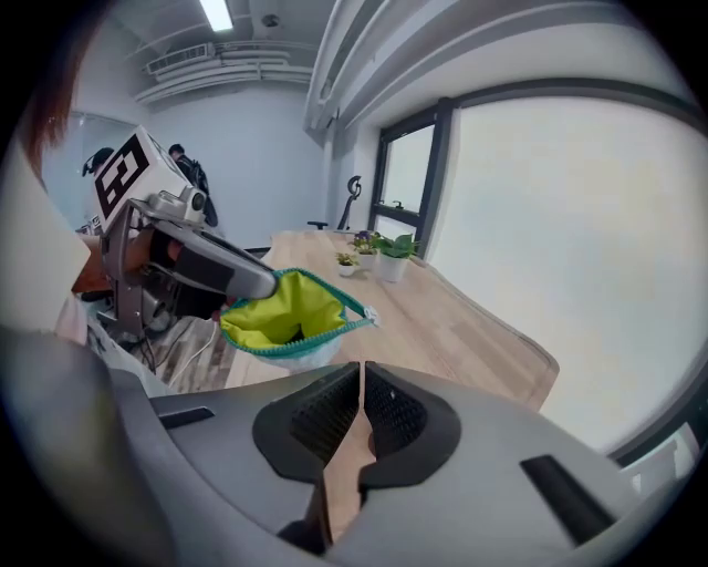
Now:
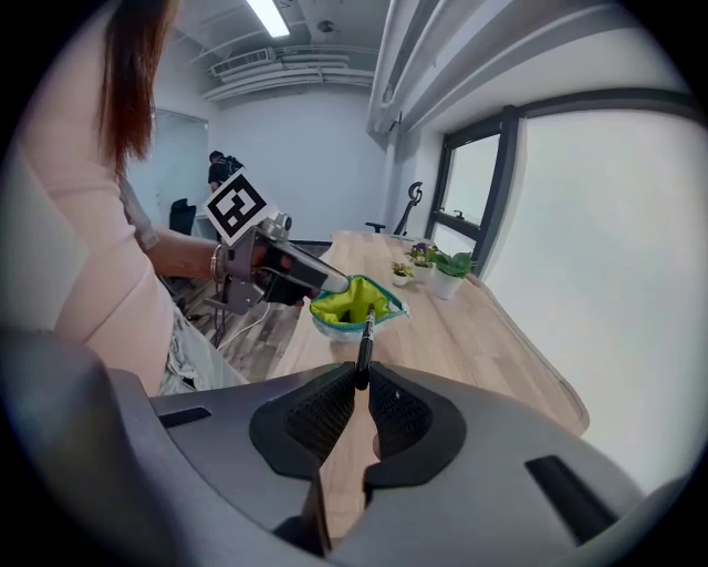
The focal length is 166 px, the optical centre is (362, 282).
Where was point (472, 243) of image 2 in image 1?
[413, 229]
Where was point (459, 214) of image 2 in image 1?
[398, 204]
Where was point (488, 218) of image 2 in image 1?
[426, 204]
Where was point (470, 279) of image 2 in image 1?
[415, 261]
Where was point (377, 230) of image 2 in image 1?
[320, 228]
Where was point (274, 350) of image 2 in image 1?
[228, 372]
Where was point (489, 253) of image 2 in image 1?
[430, 236]
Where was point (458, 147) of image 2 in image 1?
[394, 140]
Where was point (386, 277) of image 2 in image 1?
[332, 269]
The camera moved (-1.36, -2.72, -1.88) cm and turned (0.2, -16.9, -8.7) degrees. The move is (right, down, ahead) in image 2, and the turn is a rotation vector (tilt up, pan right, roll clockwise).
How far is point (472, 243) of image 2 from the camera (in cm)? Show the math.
In image 1: (413, 229)
Lens distortion: too large to triangulate
Depth ≈ 114.9 cm
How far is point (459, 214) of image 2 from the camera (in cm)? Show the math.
In image 1: (398, 204)
Lens distortion: too large to triangulate
Depth ≈ 134.2 cm
